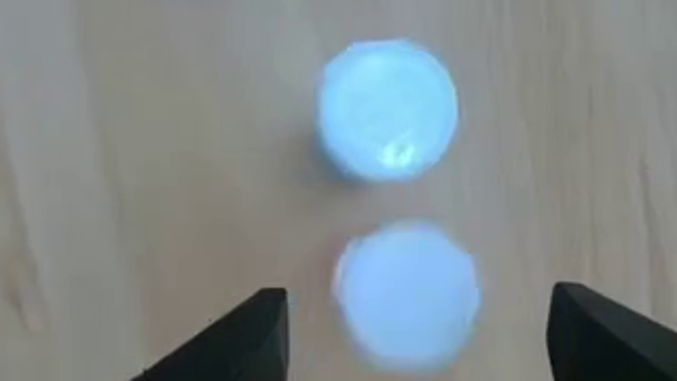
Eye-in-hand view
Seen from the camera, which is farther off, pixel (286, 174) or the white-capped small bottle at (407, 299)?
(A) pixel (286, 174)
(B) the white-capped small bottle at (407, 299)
A

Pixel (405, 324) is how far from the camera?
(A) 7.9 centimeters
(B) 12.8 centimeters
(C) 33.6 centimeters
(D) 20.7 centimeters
B

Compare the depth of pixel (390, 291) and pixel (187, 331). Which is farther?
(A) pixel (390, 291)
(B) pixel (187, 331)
B

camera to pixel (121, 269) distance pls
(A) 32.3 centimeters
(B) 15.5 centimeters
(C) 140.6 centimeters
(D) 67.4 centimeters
A

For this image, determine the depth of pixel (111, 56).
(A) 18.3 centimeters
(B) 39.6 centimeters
A

